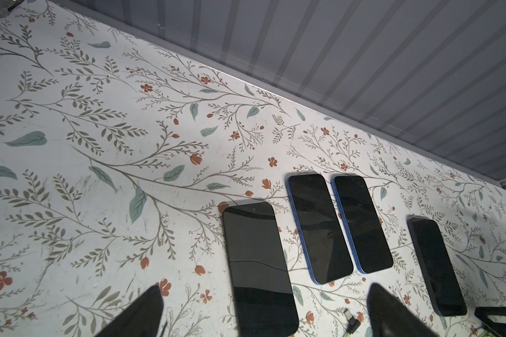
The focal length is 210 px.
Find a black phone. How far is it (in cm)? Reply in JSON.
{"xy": [264, 299], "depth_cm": 24.0}
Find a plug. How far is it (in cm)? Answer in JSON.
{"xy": [354, 323], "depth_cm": 27.1}
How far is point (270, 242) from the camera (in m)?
0.271
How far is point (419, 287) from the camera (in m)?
0.339
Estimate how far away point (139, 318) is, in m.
0.077
